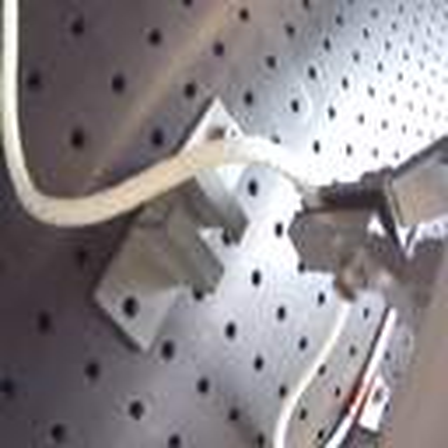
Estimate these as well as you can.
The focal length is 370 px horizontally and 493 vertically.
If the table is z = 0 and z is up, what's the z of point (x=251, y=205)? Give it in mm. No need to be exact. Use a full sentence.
Relative to the table, the height of point (x=251, y=205) is 0 mm.

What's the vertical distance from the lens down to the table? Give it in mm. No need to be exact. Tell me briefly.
The camera is 143 mm above the table.

